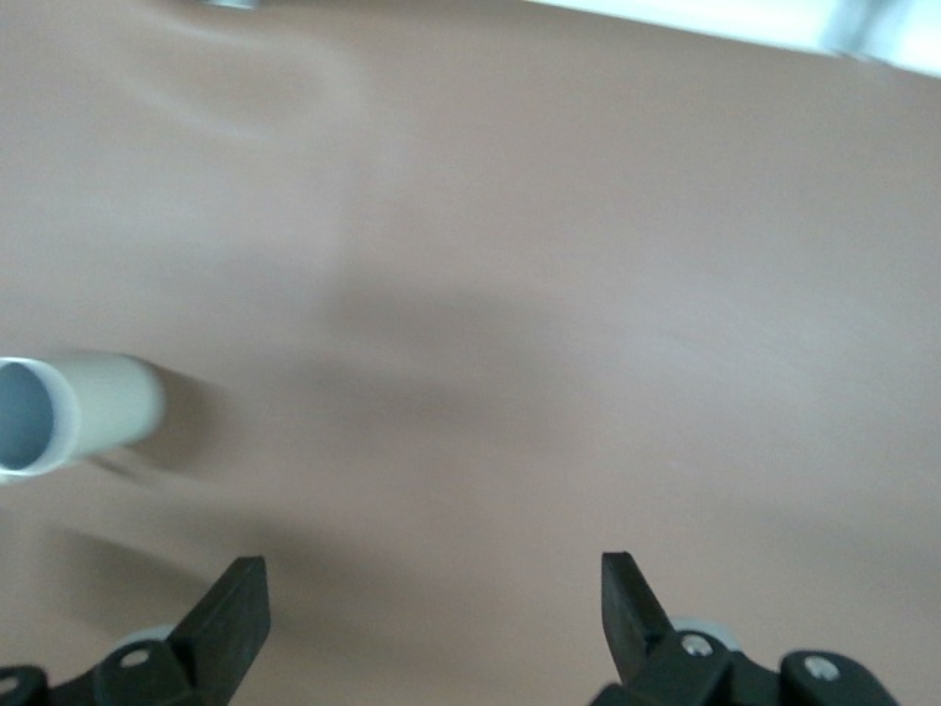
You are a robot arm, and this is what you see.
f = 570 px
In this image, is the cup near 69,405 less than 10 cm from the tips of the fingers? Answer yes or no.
no
